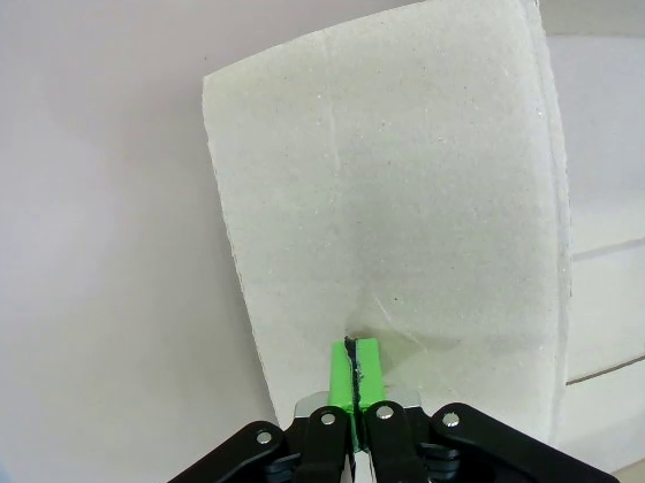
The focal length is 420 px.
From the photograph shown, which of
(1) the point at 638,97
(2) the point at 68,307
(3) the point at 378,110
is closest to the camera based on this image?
(3) the point at 378,110

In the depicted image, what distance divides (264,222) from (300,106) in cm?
4.6

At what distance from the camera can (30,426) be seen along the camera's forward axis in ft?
0.922

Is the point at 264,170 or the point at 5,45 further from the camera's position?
the point at 5,45

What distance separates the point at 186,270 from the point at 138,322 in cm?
5.2

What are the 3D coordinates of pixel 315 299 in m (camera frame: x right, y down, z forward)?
(-0.003, 0.023, 0.161)

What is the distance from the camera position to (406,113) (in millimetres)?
130

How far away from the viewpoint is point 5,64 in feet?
0.663

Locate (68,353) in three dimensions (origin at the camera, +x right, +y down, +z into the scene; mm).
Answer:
(-182, 80, 254)

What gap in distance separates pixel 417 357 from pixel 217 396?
15.4cm

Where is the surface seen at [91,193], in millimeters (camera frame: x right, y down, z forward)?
(-137, -29, 221)

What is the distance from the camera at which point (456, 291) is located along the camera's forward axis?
14.2cm

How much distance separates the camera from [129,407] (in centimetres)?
26.1

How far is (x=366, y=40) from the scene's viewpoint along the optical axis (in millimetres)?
126

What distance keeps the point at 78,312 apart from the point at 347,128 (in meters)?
0.219

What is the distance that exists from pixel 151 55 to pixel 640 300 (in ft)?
1.105

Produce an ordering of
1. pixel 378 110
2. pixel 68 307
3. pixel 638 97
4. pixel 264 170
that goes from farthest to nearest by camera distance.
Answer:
pixel 68 307 > pixel 638 97 > pixel 264 170 > pixel 378 110

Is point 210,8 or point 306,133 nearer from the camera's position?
point 306,133

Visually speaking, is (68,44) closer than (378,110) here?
No

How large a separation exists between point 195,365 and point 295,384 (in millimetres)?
98

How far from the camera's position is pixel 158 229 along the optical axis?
8.84 inches

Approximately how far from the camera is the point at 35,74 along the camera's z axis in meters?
0.203

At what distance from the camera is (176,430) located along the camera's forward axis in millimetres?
263
